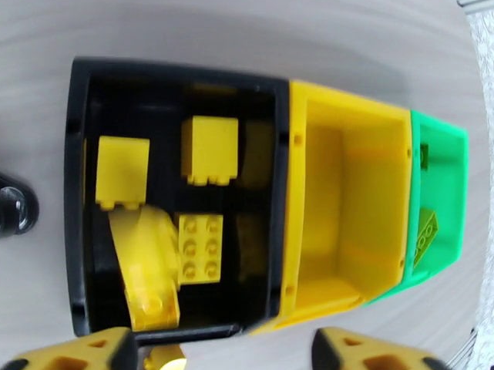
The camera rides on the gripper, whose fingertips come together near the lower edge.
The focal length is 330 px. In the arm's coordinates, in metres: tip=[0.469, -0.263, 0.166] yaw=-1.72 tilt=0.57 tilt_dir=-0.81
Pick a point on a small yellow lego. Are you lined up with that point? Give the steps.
Small yellow lego: at (200, 231)
Going straight down, the gripper lands at: (152, 266)
Offset right in the image ≈ 0.038 m
Offset up in the image ≈ 0.017 m
Image right, in the arm's axes = (cos(yaw), sin(yaw)) = (cos(-1.72), sin(-1.72)) = (-0.149, -0.989)
Image up, in the arm's axes = (-sin(yaw), cos(yaw)) = (0.989, -0.149)
Move = offset right · image right + offset up · image up = 0.038 · (-0.149, -0.989) + 0.017 · (0.989, -0.149) = (0.011, -0.040) m
Goal = tip + move = (0.469, -0.263) + (0.011, -0.040) = (0.480, -0.303) m
Distance to move = √(0.011² + (-0.040)²) = 0.041 m
Lined up (within 0.02 m)? 0.041 ≥ 0.02, so no
